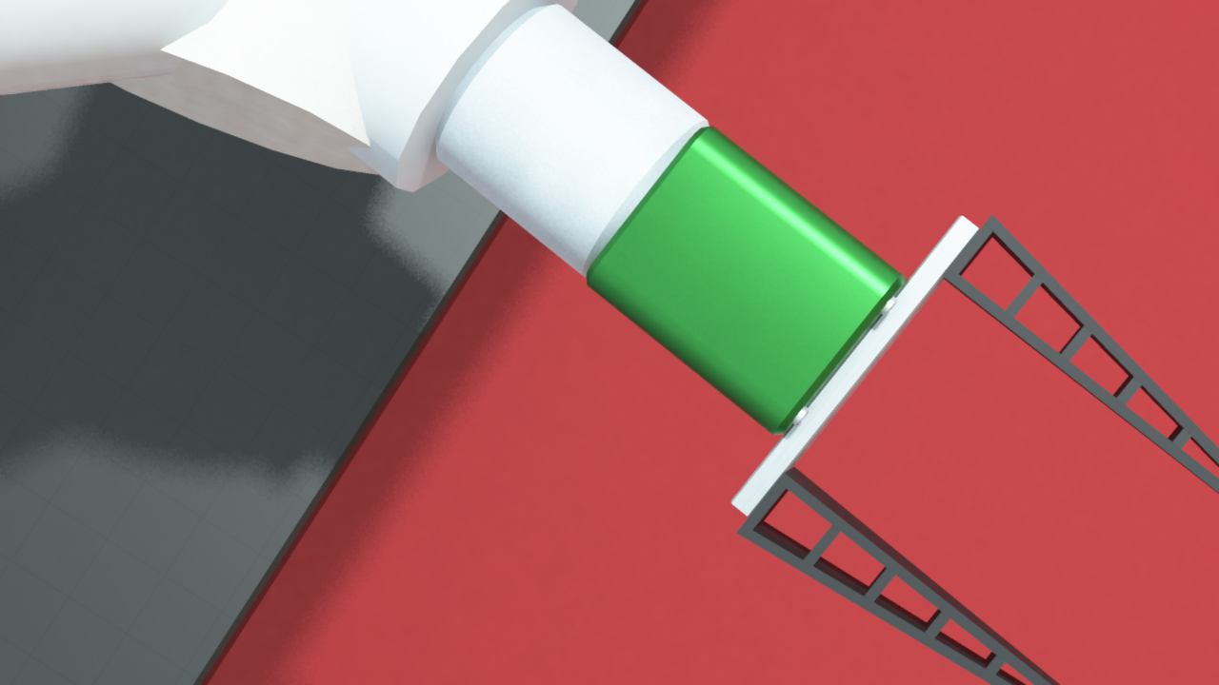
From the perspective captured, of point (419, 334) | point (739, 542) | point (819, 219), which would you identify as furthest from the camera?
point (739, 542)

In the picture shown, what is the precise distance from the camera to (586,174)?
547 millimetres

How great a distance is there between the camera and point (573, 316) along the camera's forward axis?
55.80 inches

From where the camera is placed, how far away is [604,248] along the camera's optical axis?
1.796 feet

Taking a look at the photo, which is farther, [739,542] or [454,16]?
[739,542]

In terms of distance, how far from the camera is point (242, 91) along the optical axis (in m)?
0.549

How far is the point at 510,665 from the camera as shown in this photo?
1.394 m

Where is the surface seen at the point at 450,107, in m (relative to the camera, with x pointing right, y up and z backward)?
(-0.039, 0.058, -0.557)

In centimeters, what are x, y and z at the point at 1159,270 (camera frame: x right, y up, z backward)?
(35.2, 4.6, -143.8)

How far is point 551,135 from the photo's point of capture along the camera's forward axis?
54.8cm

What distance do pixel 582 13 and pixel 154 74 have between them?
11.15 inches

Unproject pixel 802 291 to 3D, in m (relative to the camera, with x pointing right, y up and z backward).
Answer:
(0.046, 0.012, -0.538)

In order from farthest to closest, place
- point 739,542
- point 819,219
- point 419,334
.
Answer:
point 739,542 > point 419,334 > point 819,219

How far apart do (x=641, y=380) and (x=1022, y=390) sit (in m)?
0.242

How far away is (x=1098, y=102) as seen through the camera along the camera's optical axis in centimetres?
144.7

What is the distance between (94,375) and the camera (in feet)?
2.599

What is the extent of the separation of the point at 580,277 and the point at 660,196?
2.877ft

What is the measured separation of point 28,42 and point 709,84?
96.4 centimetres

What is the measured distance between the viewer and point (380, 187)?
2.636ft

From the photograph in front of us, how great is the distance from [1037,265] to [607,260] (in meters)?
0.104

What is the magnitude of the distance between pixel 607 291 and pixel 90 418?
306 millimetres

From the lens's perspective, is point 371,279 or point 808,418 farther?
point 371,279
